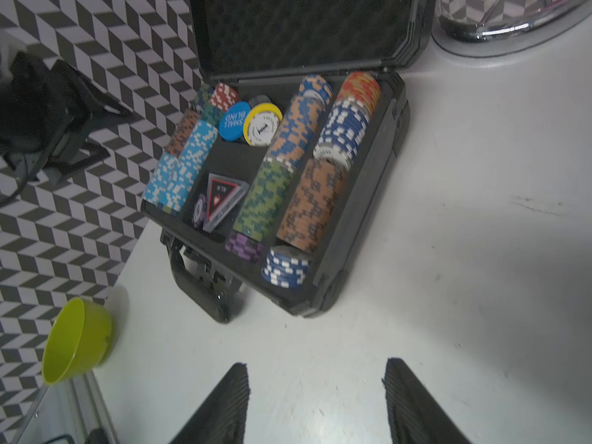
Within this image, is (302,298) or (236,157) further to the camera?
(236,157)

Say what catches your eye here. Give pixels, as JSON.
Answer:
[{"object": "yellow-green bowl", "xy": [77, 338]}]

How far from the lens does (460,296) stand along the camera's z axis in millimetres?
188

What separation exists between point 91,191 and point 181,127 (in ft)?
0.765

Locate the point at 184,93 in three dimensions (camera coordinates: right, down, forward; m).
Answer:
(-0.232, -0.250, 0.517)

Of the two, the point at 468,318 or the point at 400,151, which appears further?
the point at 400,151

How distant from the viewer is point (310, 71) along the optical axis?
27.1 centimetres

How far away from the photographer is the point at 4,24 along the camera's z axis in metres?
0.329

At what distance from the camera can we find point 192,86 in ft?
1.717

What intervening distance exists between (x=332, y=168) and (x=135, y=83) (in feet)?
1.466

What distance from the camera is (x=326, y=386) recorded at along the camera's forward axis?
0.211m

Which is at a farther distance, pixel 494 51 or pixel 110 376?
pixel 110 376

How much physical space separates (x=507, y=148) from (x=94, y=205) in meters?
0.600

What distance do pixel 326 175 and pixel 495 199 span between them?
131 mm

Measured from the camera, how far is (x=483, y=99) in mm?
226

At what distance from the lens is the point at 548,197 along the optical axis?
18.1 cm

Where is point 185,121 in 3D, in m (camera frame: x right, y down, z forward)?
(-0.163, -0.137, 0.365)

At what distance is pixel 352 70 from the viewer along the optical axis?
248 millimetres
